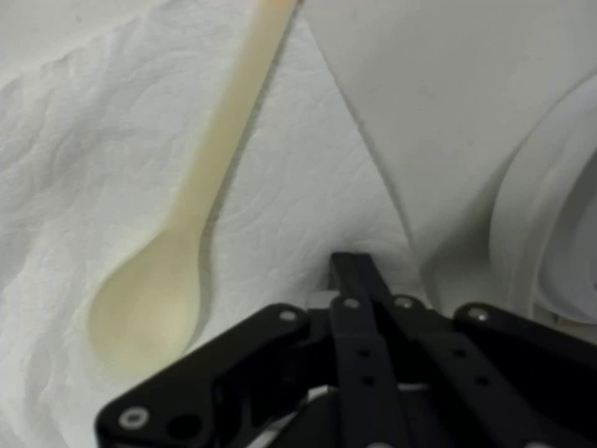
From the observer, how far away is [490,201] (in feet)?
0.57

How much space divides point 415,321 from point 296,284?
0.05m

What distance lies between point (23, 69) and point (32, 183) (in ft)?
0.11

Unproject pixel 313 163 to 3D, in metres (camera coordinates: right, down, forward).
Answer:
(0.005, -0.020, 0.153)

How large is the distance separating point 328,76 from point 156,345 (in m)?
0.11

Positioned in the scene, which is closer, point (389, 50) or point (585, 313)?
point (389, 50)

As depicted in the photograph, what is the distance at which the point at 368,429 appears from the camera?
0.07 metres

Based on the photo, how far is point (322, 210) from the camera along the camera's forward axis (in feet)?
0.52

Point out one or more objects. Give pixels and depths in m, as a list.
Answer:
- pale spoon (150, 299): 0.157 m
- white napkin (300, 161): 0.153 m
- bowl (521, 217): 0.156 m

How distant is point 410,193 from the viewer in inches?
6.51

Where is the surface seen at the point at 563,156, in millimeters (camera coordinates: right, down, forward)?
(82, -21, 147)

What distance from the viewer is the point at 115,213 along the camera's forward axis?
0.478 ft

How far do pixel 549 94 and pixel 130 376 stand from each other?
18.0cm

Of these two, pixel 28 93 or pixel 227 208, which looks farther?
pixel 227 208

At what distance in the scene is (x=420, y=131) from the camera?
0.16 metres

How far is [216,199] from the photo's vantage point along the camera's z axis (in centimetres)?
15.1

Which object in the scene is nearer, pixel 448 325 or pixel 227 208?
pixel 448 325

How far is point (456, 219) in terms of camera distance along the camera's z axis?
0.17m
